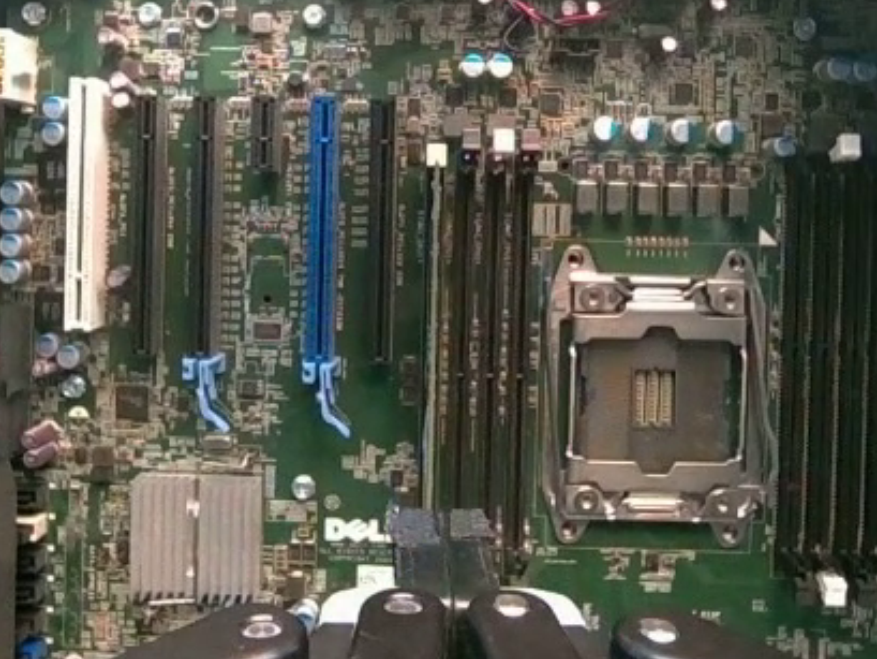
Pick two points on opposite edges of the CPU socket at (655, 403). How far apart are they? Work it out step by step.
Actual span ~ 8.5 cm
Opposite edges: (652, 520), (659, 275)
Span in the image = sqrt((659 - 652)**2 + (520 - 275)**2) = 245 px
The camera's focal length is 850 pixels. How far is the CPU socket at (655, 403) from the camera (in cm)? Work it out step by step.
Distance = focal length * actual span / span in the image = 850 * 8.5 / 245 = 29.5 cm
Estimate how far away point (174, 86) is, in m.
0.301
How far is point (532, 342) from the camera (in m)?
0.296
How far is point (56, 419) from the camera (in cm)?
30.1
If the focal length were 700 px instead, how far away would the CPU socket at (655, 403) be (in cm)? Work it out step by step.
Distance = focal length * actual span / span in the image = 700 * 8.5 / 245 = 24.3 cm
